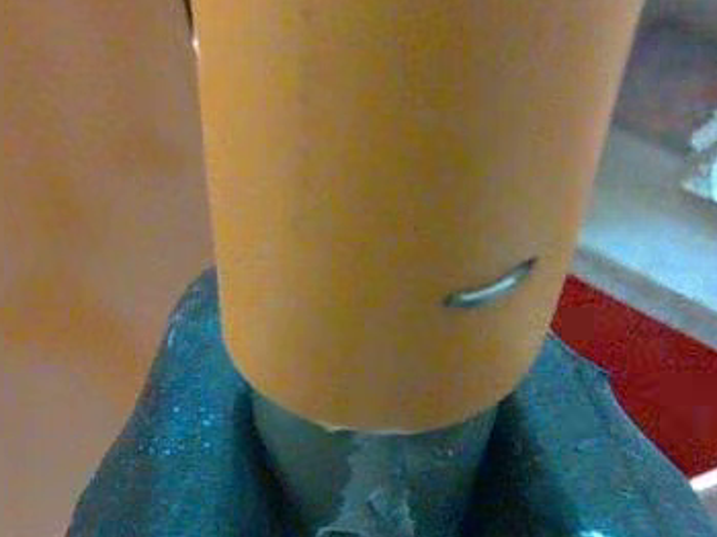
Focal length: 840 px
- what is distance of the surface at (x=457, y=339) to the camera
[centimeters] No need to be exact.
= 6
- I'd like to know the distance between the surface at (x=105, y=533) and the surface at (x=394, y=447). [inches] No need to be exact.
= 1
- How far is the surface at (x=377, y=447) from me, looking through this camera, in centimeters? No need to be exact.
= 6
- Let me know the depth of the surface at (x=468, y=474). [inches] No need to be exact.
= 3
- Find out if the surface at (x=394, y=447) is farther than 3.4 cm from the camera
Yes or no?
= Yes.
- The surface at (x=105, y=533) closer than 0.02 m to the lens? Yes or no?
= No.
